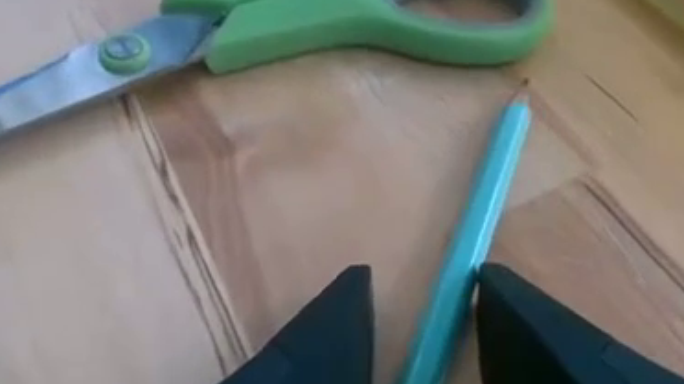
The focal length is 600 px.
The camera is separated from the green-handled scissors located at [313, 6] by 14.0 cm.
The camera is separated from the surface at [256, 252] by 11.0 cm.
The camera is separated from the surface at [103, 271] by 11.1 cm.
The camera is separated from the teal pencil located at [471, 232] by 10.9 cm.
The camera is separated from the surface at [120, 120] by 12.9 cm.
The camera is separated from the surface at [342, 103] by 13.3 cm.
